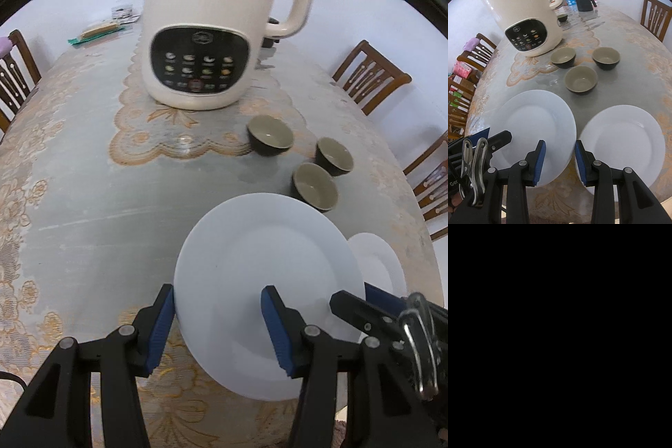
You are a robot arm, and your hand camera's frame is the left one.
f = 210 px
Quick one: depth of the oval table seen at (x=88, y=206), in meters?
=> ~0.186m
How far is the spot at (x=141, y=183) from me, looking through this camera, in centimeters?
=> ~20.8cm
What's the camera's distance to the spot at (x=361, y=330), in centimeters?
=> ~9.9cm
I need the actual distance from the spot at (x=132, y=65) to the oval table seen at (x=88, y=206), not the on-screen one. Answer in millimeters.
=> ~339mm
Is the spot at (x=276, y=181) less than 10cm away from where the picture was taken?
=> no
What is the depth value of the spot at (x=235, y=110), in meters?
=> ~0.286m
